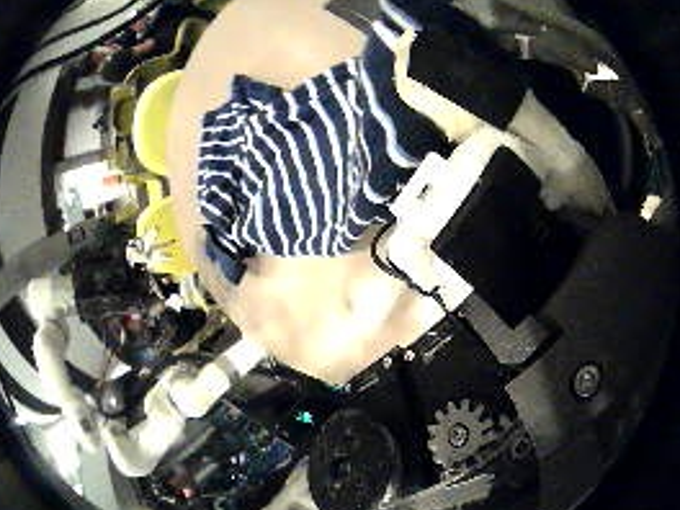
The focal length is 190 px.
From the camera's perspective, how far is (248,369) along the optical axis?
0.505 meters

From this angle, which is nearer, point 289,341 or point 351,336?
point 351,336

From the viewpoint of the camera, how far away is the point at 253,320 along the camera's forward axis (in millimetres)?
431

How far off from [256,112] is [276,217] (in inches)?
6.45

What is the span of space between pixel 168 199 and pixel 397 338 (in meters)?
1.136

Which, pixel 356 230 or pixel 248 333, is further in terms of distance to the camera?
pixel 248 333

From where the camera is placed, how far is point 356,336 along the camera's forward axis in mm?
299

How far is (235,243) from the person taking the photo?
0.282 m

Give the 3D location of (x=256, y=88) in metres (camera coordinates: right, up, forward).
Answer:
(-0.113, 0.236, 0.203)

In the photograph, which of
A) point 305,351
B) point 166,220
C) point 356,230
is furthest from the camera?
point 166,220

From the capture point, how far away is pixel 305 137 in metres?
0.215

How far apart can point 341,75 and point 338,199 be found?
145 millimetres

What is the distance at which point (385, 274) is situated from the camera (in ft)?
0.802

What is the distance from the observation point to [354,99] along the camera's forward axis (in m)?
0.171

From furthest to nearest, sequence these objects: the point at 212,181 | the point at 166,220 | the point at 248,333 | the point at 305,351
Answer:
the point at 166,220
the point at 248,333
the point at 305,351
the point at 212,181

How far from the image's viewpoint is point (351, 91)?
0.169m

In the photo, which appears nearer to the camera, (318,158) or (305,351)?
(318,158)

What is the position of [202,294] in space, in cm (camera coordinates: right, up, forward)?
(-116.2, -34.6, 138.7)

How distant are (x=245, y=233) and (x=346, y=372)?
31.1cm

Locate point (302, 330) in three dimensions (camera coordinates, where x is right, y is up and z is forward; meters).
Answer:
(-0.071, -0.148, 0.356)

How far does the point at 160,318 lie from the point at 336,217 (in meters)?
0.376

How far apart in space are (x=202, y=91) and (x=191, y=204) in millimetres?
283

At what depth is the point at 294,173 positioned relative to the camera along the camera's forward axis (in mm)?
238
